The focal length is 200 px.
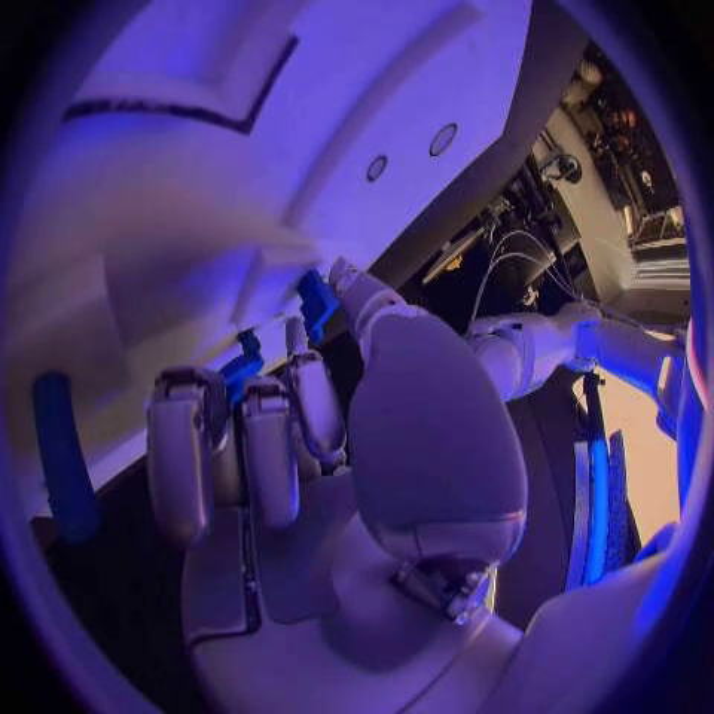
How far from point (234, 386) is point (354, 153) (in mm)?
175

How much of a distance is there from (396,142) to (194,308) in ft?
0.376

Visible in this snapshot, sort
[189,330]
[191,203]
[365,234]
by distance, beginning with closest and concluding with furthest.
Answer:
[191,203] < [189,330] < [365,234]

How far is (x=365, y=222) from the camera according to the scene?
0.123 metres

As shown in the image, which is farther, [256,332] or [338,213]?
[256,332]

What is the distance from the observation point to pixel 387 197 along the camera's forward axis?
0.112 meters

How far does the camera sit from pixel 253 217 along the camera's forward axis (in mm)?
69

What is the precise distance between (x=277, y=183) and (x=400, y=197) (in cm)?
9.4

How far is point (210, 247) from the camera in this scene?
0.208 feet

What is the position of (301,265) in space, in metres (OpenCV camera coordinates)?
(-0.030, -0.044, 0.113)

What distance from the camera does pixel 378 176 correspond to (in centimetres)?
8.7

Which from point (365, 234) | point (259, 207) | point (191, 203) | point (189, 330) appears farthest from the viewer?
point (365, 234)

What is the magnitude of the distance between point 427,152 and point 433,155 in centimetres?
1.0

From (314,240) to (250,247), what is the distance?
36mm

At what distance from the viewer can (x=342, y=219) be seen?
0.335 ft

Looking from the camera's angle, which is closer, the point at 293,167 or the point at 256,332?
the point at 293,167

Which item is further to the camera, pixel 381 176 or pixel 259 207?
pixel 381 176

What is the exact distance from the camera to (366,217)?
0.118m

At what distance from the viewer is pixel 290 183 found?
6.7 cm

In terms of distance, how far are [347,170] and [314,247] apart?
4.4 cm

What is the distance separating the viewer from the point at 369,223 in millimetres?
130

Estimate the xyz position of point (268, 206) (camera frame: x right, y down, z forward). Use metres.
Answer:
(-0.034, -0.049, 0.069)

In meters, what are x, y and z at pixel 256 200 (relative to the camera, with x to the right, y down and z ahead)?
(-0.036, -0.048, 0.063)
